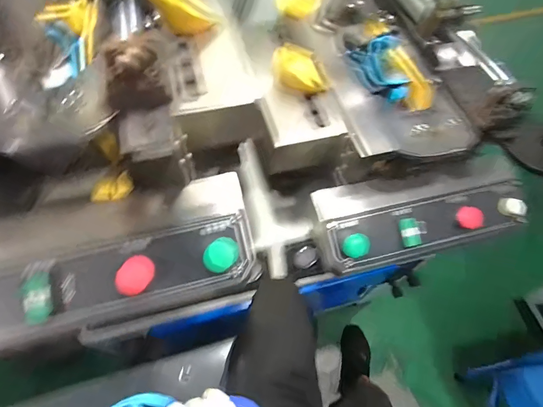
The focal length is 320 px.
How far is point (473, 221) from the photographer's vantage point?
0.569m

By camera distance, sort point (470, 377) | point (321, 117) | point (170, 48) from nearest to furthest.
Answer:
1. point (170, 48)
2. point (321, 117)
3. point (470, 377)

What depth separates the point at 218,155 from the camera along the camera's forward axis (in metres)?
0.592

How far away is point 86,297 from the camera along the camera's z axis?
1.377 feet

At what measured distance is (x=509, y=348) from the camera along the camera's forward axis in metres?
1.310

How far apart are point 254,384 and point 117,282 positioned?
0.276 metres

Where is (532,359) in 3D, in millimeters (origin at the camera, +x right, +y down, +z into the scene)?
(992, 591, 1202)

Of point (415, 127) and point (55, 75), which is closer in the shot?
point (55, 75)

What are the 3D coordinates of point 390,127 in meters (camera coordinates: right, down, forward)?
(0.210, -0.134, 0.557)

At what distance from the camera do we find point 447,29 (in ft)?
2.009

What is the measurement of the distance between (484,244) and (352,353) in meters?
0.682

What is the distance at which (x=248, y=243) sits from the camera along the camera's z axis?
454 mm

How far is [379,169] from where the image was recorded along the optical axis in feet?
2.001

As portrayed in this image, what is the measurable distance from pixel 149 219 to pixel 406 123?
1.514 ft

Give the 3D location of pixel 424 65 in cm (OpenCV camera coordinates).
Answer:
(32.2, -29.0, 66.4)

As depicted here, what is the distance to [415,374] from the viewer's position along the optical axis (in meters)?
1.357

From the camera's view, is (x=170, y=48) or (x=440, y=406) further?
(x=440, y=406)

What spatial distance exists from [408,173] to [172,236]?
46.1 centimetres

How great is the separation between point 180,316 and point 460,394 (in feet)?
3.813

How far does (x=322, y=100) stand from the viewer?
602 millimetres

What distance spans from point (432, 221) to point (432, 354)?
2.779 feet

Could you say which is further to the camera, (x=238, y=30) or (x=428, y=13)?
(x=238, y=30)

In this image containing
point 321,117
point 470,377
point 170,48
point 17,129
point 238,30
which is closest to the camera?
point 17,129
